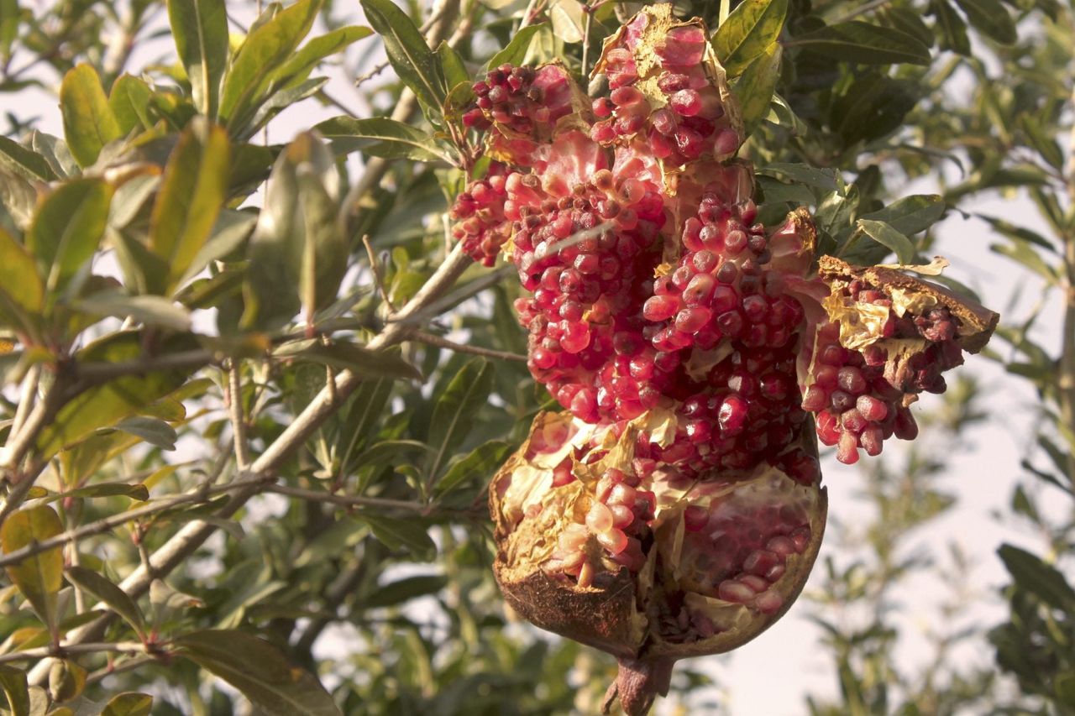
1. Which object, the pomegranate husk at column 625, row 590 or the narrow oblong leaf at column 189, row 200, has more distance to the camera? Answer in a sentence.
Between the narrow oblong leaf at column 189, row 200 and the pomegranate husk at column 625, row 590, the one that lies farther from the camera is the pomegranate husk.
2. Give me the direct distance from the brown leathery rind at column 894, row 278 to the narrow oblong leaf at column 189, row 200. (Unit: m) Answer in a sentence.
As the crow flies, the brown leathery rind at column 894, row 278 to the narrow oblong leaf at column 189, row 200 is 0.167 m.
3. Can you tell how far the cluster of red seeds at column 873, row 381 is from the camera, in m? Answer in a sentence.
Seen from the camera, the cluster of red seeds at column 873, row 381 lies at a depth of 0.396 m.
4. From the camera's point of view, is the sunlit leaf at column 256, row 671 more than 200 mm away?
yes
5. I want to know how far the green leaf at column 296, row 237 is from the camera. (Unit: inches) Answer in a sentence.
The green leaf at column 296, row 237 appears at a camera distance of 13.6 in.
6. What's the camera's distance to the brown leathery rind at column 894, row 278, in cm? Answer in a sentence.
Measured from the camera, the brown leathery rind at column 894, row 278 is 39.1 cm away.
